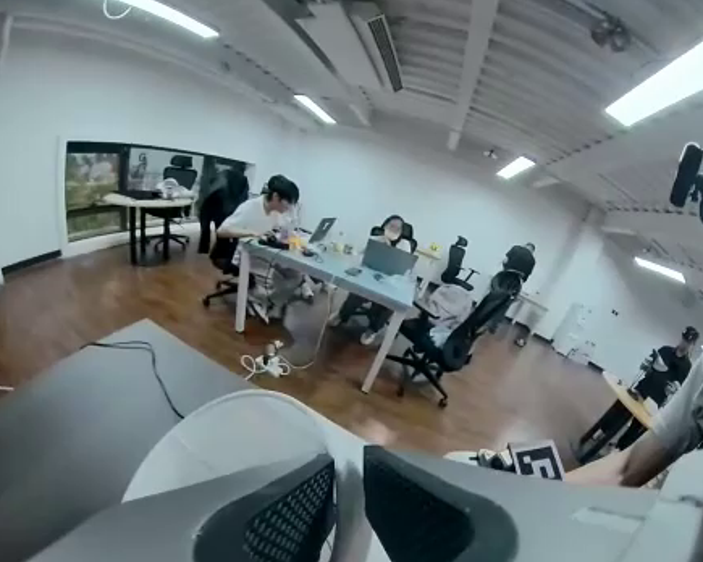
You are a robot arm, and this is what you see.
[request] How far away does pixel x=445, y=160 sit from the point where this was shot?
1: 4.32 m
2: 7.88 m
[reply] 1
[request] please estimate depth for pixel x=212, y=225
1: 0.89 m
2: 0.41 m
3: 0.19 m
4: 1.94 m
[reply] 4
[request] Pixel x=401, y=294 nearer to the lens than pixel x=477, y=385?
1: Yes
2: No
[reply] 1
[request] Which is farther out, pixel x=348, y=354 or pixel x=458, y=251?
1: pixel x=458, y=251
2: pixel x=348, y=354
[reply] 1
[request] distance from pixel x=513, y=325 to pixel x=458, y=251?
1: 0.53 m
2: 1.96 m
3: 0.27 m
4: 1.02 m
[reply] 2
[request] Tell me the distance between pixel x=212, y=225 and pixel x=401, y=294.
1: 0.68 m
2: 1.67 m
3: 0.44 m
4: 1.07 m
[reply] 2
